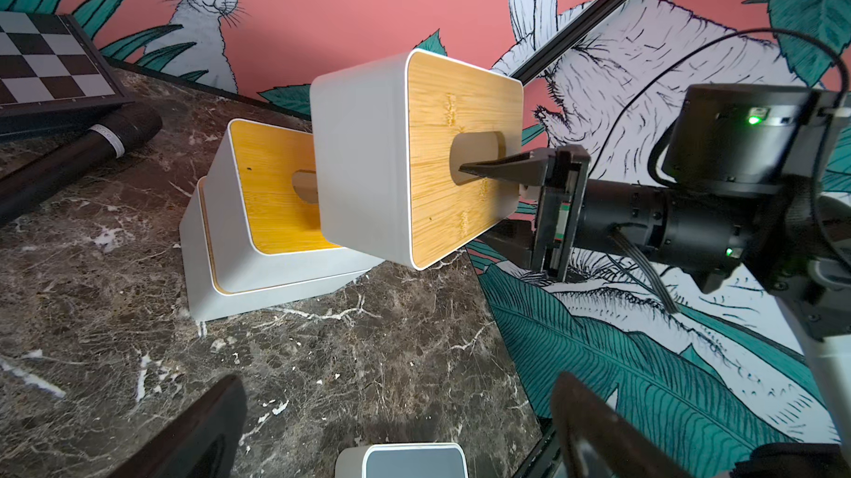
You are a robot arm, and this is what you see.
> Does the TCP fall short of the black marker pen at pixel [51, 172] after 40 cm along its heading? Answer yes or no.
no
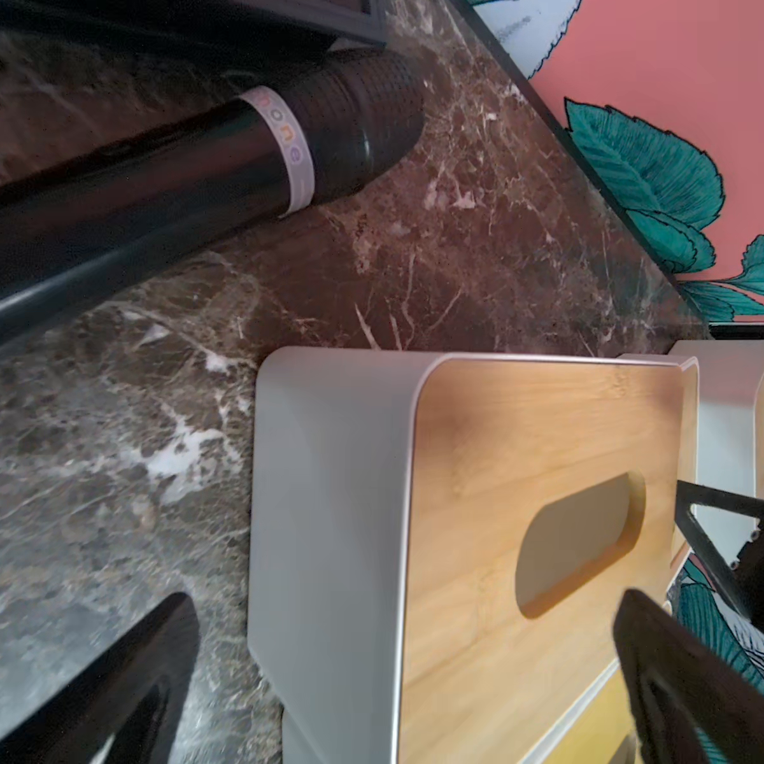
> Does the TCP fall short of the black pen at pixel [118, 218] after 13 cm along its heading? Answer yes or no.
no
